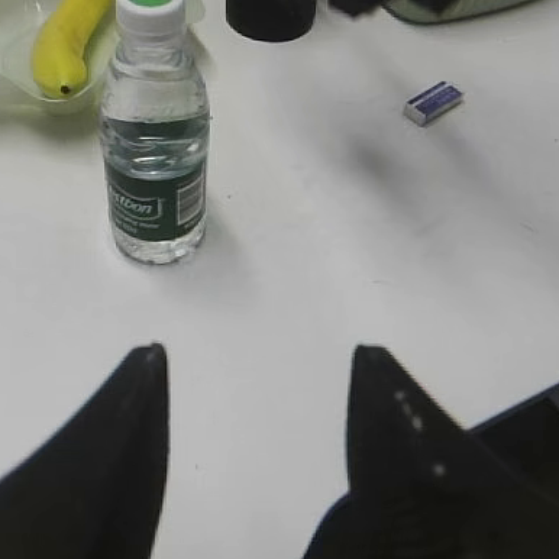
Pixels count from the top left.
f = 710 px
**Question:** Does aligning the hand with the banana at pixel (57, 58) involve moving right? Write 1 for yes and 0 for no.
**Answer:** 0

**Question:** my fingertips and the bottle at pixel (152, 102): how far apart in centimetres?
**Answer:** 24.4 cm

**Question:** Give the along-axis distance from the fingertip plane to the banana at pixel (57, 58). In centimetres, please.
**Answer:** 37.0 cm

